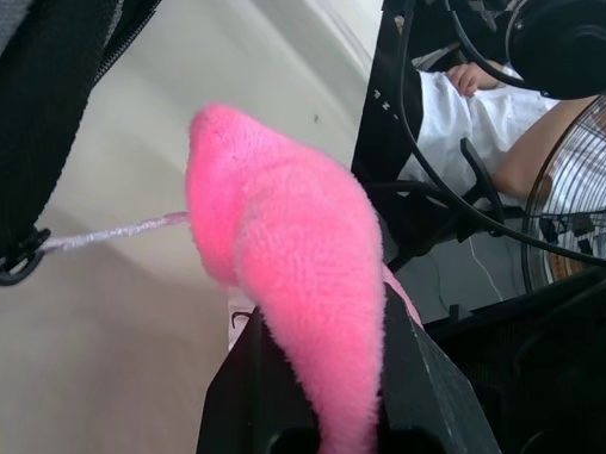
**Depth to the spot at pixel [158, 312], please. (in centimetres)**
14.3 centimetres or so.

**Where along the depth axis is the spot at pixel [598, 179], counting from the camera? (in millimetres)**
The depth is 1111 millimetres.

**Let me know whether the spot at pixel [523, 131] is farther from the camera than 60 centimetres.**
Yes.

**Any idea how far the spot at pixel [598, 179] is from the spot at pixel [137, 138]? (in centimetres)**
120.8 centimetres or so.

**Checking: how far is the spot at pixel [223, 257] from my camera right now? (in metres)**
0.072 metres, roughly.

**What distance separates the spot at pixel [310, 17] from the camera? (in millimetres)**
It's 323 millimetres away.

